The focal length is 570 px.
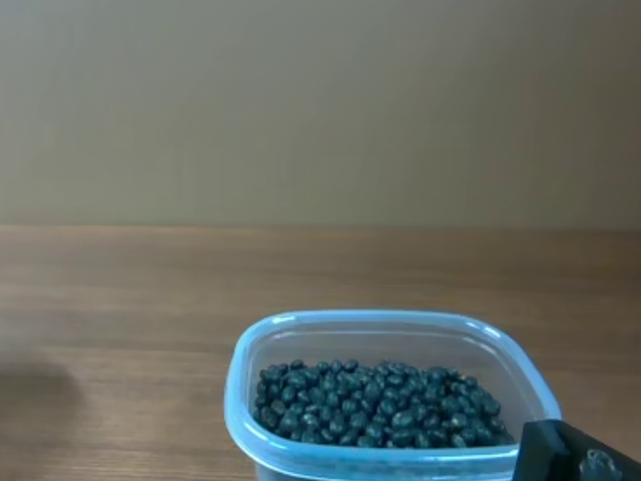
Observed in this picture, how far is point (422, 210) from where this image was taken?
0.646m

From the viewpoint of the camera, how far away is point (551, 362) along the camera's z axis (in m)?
0.439

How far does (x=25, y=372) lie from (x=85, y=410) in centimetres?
6.8

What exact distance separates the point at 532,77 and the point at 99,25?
434 mm

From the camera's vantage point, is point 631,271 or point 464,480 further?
point 631,271

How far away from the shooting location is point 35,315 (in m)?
0.451

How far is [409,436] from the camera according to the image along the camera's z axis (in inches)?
11.12

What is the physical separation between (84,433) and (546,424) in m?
0.319

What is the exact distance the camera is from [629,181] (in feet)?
2.124

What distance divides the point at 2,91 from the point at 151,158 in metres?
0.168

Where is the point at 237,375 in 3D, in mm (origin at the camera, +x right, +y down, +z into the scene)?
(-44, 70, 288)

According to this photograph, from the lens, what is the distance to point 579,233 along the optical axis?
0.657 m

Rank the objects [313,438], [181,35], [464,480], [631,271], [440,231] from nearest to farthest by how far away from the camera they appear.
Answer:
[464,480] < [313,438] < [181,35] < [631,271] < [440,231]

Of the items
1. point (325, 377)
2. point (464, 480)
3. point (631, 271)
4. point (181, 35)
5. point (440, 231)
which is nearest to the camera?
point (464, 480)

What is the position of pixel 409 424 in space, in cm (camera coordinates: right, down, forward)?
(4.4, 9.2, 28.9)

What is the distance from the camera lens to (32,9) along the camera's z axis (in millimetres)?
521

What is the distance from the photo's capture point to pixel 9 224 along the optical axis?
1.996 ft

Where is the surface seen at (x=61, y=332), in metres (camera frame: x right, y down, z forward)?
(-0.208, 0.074, 0.433)

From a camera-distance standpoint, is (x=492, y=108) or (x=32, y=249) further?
(x=492, y=108)

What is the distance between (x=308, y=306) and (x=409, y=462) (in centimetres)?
25.3

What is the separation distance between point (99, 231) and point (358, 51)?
1.104ft

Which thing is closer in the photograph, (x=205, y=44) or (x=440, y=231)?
(x=205, y=44)

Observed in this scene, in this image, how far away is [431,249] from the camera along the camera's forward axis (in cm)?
60.3
